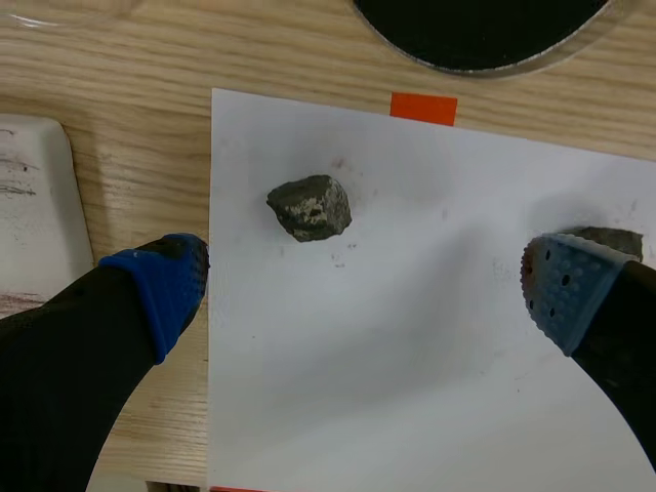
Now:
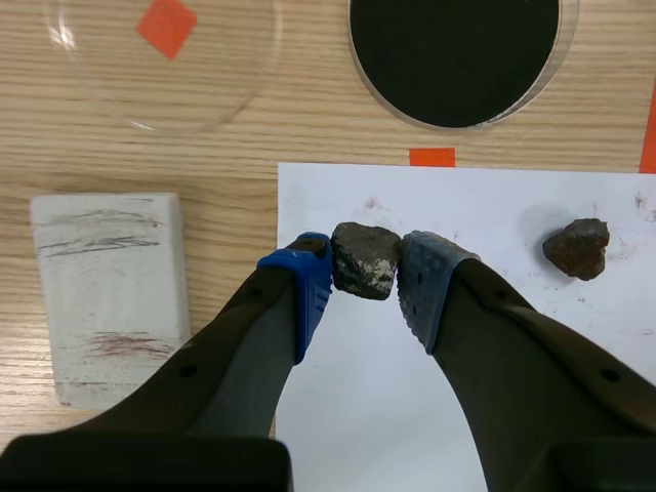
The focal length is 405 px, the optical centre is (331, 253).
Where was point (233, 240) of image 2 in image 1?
[144, 190]
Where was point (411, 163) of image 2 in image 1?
[393, 113]
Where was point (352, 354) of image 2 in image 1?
[292, 333]
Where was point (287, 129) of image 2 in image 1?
[215, 41]
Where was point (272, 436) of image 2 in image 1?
[200, 399]
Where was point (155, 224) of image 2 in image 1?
[25, 168]
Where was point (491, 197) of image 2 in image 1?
[494, 174]
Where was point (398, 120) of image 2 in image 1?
[381, 46]
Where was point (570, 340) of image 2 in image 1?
on the gripper
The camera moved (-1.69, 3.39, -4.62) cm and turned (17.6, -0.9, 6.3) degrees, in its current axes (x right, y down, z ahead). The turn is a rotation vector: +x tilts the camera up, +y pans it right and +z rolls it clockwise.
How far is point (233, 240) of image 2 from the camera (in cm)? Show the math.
Match in image 1: (144, 190)
Lens distortion: small
Corrected for the turn = (144, 190) rotated by (-17.6, 0.9, -6.3) degrees = (151, 336)
Shift in y = 336 - 240 = 96 px
Pixels from centre = 336 - 253 = 83 px
Depth = (focal length * move down - pixels from centre * move ahead) / shift = (405 * 3.39 - 83 * (-4.62)) / 96 = (1372.95 - (-383.46)) / 96 = 1756.41 / 96 = 18.3 cm
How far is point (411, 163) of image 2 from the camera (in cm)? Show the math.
Match in image 1: (393, 113)
Lens distortion: small
Corrected for the turn = (393, 113) rotated by (-17.6, 0.9, -6.3) degrees = (388, 236)
Shift in y = 236 - 163 = 73 px
Pixels from centre = 236 - 253 = -17 px
Depth = (focal length * move down - pixels from centre * move ahead) / shift = (405 * 3.39 - (-17) * (-4.62)) / 73 = (1372.95 - 78.54) / 73 = 1294.41 / 73 = 17.7 cm
